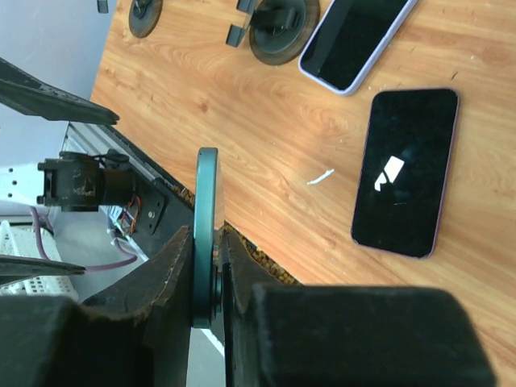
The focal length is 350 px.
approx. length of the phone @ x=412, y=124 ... 14 centimeters
